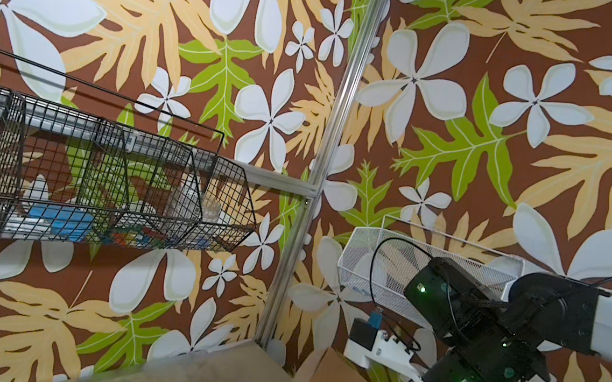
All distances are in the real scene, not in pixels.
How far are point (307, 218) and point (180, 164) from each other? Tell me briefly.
Close to 43 centimeters.

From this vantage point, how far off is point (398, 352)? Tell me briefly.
47 centimeters.

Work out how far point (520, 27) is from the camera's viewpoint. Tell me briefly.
It's about 73 centimeters away.

